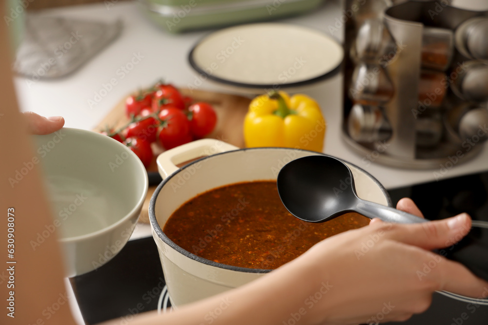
- I'd like the distance from the camera to the spice jar located at (x=370, y=85).
- 81.6 cm
- Quick one: point (x=343, y=242) nearer the lens than the bunch of tomato on vine? (yes/no)
- yes
- what is distance of the gray oven mitt to the camera
- 122.1 cm
- depth from camera for the mint green bowl
- 69.8 cm
- The yellow bell pepper and the white enamel pot located at (x=203, y=180): which is further from the camera?
- the yellow bell pepper
- What's the straight distance from the spice jar located at (x=370, y=85) over to the bunch of tomato on vine located at (x=162, y=121)?
- 25.7 cm
- Find the depth of point (x=140, y=105).
- 97.5 cm
- Depth-wise, point (x=305, y=226) or point (x=363, y=56): which comes first?
- point (x=305, y=226)
